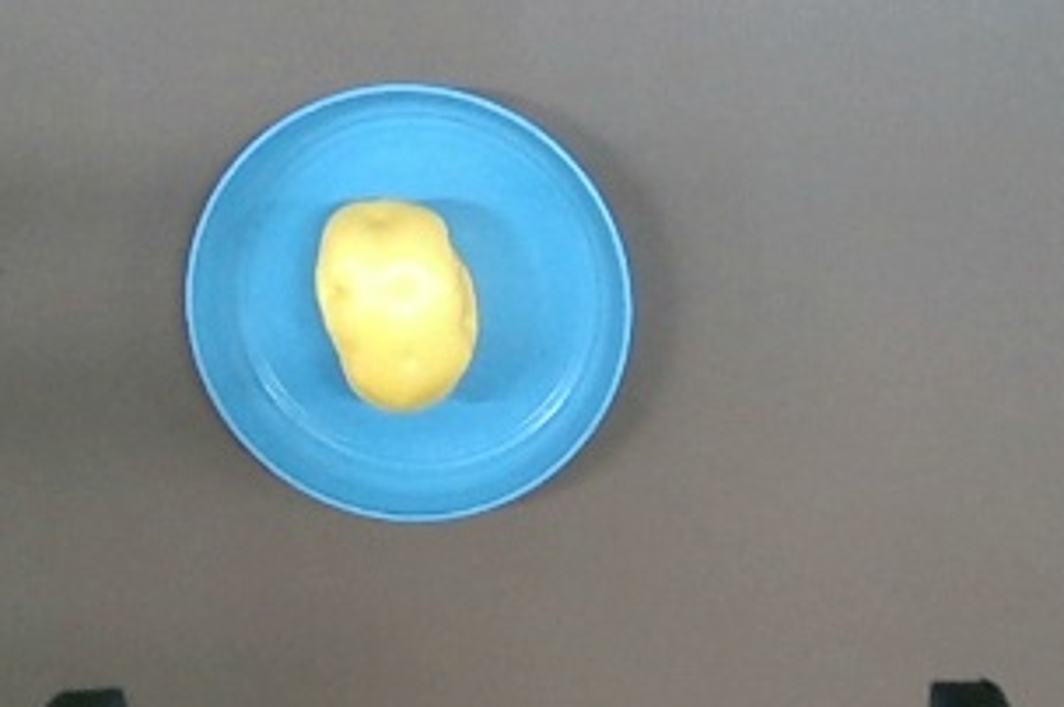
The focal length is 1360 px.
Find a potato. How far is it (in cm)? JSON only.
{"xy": [397, 306], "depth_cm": 56.1}
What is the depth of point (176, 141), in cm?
61.6
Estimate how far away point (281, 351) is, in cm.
62.0
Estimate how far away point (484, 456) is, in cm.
62.4
